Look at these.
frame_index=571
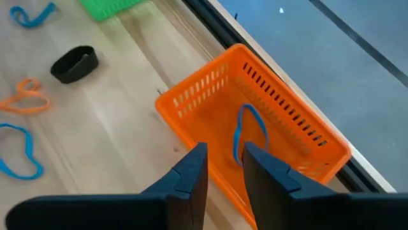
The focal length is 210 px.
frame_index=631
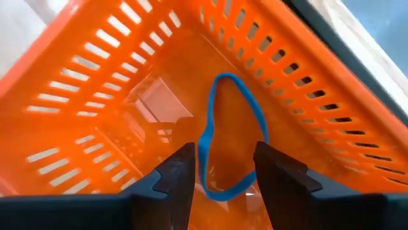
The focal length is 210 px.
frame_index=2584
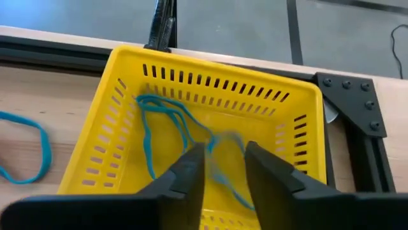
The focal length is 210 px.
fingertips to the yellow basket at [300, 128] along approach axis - 52 mm.
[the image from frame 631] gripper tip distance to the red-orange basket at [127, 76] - 68 mm.
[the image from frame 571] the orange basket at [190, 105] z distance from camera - 233 mm.
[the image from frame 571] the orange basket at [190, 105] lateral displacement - 30 mm left.
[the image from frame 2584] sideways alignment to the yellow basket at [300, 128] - 61 mm right.
